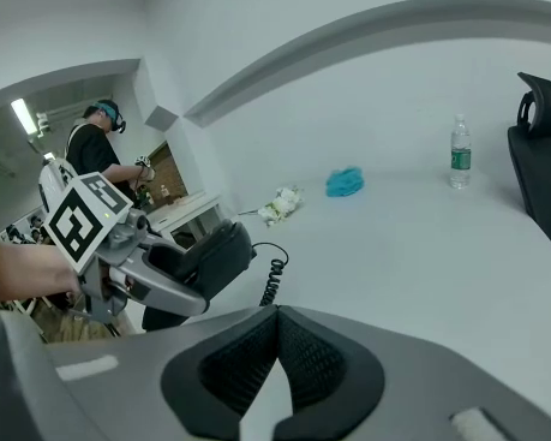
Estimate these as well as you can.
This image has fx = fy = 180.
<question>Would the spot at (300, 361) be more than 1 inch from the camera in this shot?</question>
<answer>Yes</answer>
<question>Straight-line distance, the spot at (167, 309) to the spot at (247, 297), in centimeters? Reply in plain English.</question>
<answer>The segment joining the spot at (167, 309) and the spot at (247, 297) has a length of 19.8 centimeters.</answer>
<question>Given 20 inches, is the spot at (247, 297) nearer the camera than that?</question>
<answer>Yes</answer>
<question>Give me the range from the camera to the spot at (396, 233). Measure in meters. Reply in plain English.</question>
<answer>Along the camera's viewing axis, the spot at (396, 233) is 0.358 meters out.</answer>
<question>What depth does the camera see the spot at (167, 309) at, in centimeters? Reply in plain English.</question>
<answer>Looking through the camera, the spot at (167, 309) is about 15.9 centimeters away.</answer>
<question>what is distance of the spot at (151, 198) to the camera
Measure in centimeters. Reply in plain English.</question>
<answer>The camera is separated from the spot at (151, 198) by 286.9 centimeters.</answer>
